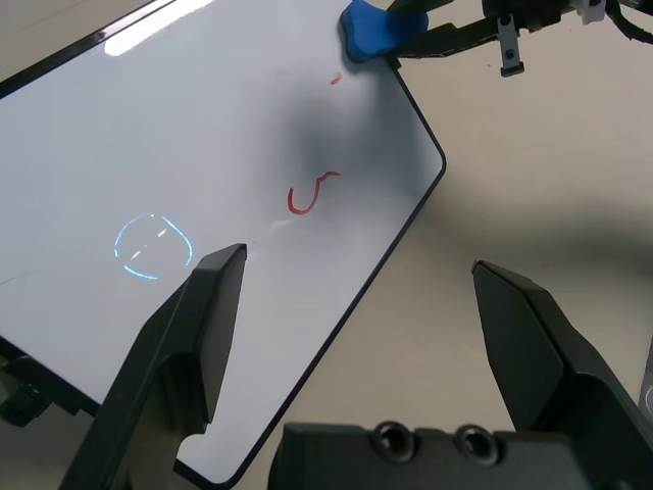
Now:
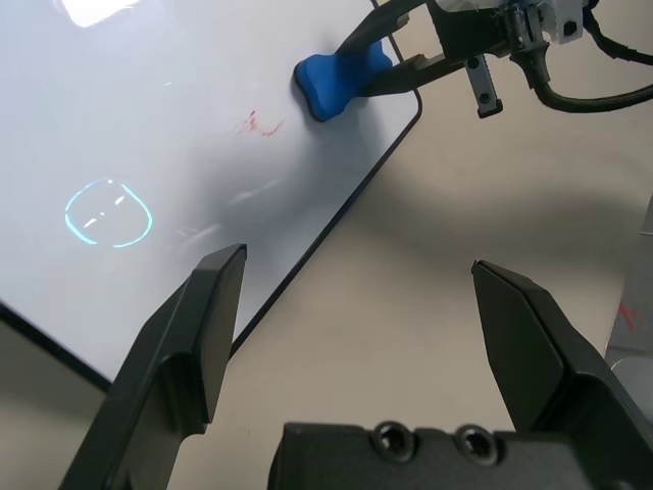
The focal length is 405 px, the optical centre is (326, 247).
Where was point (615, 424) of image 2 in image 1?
on the gripper
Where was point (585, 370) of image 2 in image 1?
on the gripper
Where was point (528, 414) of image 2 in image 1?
on the gripper
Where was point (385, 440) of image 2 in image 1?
on the gripper
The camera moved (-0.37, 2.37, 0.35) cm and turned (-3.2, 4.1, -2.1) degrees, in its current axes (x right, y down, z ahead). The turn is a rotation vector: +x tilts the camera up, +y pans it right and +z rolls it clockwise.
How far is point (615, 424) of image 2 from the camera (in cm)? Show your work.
Match in image 1: it moves with the camera, so can't triangulate
Depth ~ 7.1 cm
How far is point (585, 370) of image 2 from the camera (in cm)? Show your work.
Match in image 1: it moves with the camera, so can't triangulate
Depth ~ 7.6 cm
